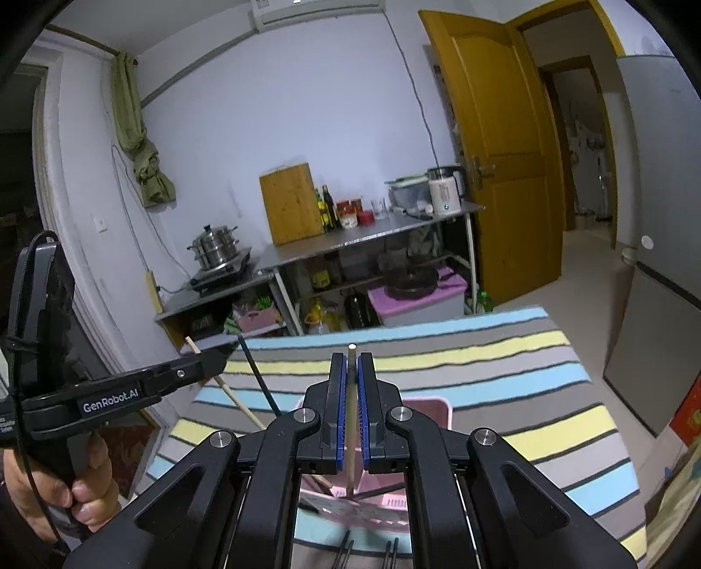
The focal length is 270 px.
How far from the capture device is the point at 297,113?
4.348 feet

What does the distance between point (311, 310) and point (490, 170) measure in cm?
133.8

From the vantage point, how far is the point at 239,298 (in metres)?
1.358

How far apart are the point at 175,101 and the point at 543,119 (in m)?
2.384

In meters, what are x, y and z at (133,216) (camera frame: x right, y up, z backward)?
(-1.234, 0.443, -1.132)

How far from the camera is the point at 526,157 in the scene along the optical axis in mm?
1234

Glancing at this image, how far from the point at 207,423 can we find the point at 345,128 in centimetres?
159.6

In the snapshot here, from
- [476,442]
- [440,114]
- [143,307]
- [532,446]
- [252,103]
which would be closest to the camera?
[476,442]

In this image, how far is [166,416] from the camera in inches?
42.91

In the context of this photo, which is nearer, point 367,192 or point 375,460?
point 375,460

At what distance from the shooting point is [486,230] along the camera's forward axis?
1.379 metres

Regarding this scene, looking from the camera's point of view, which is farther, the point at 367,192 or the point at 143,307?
the point at 367,192

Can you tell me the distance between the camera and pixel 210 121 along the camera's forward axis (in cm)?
125.0

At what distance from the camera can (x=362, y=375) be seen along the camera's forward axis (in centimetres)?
10.2

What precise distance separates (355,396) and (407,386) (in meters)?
0.324

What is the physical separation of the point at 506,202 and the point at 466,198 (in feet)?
0.941

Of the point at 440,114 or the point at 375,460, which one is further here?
the point at 440,114

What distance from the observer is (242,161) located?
1.395 meters

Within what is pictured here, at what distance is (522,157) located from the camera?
1.231m

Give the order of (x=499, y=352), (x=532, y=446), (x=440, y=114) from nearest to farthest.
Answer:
(x=532, y=446), (x=499, y=352), (x=440, y=114)

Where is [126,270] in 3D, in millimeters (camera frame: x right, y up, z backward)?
(-1135, 120, -1030)

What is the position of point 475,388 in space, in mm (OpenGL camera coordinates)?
(189, -141, -353)
